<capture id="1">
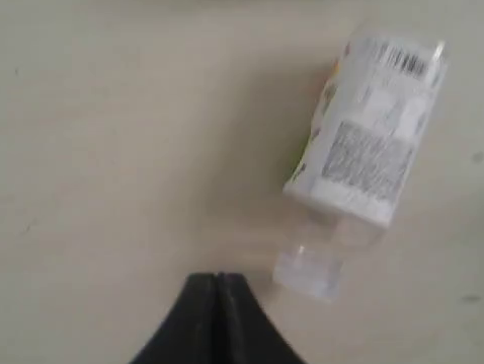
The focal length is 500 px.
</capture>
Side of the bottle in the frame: right.
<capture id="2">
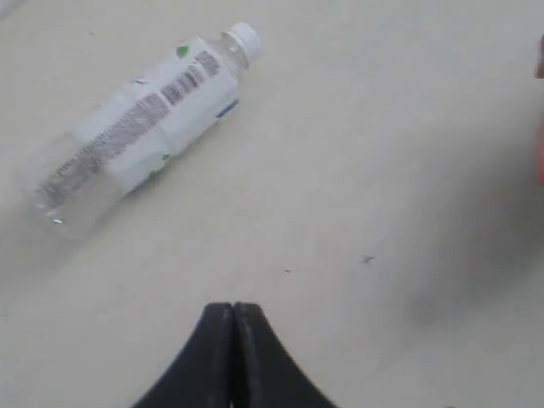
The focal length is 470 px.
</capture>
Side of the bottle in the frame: left.
